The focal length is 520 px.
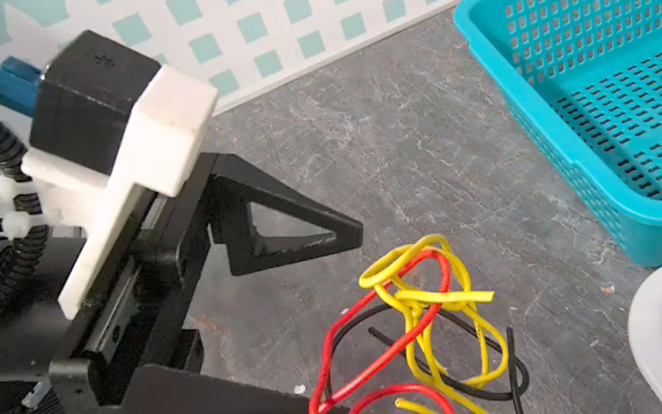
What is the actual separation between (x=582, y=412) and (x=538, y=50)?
290mm

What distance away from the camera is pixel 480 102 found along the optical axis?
48.9 cm

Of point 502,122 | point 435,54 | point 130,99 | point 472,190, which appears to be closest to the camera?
point 130,99

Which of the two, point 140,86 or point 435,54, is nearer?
point 140,86

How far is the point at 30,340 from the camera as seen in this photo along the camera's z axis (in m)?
0.225

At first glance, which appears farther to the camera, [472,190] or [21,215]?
[472,190]

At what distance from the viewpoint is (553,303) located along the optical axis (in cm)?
34.2

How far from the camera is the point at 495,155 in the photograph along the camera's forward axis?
442 mm

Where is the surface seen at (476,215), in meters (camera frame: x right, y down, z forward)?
(0.121, 0.006, 0.410)

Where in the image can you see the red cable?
[330, 347]

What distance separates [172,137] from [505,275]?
27.5 centimetres

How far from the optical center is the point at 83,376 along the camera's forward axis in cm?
19.6

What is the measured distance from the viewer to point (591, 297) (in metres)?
0.335

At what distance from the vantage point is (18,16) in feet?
1.913

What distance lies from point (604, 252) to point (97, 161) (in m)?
0.323

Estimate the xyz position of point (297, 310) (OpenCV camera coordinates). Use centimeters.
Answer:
(-2.2, 7.3, 41.3)

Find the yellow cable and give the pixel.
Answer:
[458, 293]

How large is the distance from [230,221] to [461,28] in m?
0.233

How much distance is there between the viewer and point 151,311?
0.241 metres
